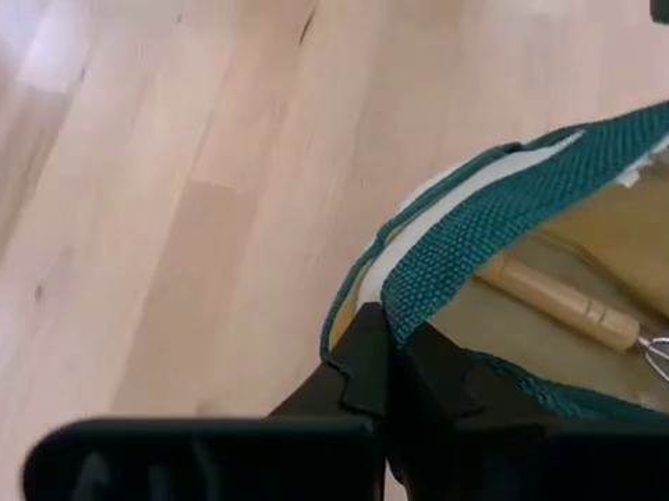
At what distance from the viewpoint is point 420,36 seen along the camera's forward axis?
0.294 meters

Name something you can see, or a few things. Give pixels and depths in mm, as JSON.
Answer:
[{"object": "wooden-shafted mini rake", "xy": [600, 327], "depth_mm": 219}]

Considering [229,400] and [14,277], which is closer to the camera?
[229,400]

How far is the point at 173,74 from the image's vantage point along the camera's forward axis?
298mm

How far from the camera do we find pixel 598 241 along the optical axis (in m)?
0.224

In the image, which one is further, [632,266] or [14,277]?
[14,277]

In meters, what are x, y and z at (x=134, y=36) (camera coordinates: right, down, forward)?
(-0.136, -0.146, 0.309)

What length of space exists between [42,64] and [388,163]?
0.798 ft

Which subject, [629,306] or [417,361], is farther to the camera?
[629,306]

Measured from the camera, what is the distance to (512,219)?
100 millimetres

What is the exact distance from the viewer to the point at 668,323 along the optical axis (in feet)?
0.740

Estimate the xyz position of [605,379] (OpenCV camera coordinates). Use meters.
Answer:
(0.136, 0.065, 0.222)

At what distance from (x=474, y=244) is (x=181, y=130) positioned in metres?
0.237

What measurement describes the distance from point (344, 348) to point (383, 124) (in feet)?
0.727

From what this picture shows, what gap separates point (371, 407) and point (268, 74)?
10.74 inches

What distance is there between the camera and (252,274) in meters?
0.257

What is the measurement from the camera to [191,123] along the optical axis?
0.287 metres

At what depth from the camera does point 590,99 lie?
0.274 meters
